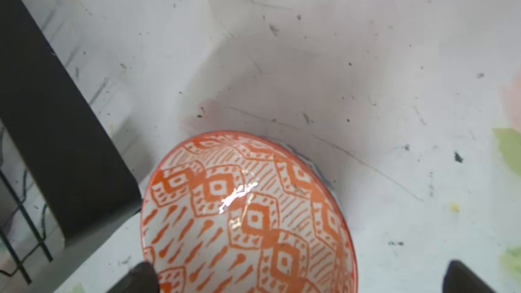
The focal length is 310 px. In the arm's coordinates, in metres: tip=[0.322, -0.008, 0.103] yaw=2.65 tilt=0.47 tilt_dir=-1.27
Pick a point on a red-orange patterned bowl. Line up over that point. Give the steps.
Red-orange patterned bowl: at (247, 242)
Going straight down, the gripper lands at: (349, 169)
Error right in the picture ≈ -0.061 m
Error up in the picture ≈ -0.046 m
Picture right, in the arm's axes = (cos(yaw), sin(yaw)) = (cos(2.65), sin(2.65)) = (-0.882, 0.472)
Picture up, in the arm's axes = (-sin(yaw), cos(yaw)) = (-0.472, -0.882)
Move = error right × picture right + error up × picture up = -0.061 × (-0.882, 0.472) + (-0.046) × (-0.472, -0.882) = (0.076, 0.012) m
Target = tip + move = (0.322, -0.008) + (0.076, 0.012) = (0.398, 0.004) m
Length of the move = √(0.076² + 0.012²) = 0.077 m
Already lined up (within 0.02 m)? 0.077 ≥ 0.02, so no
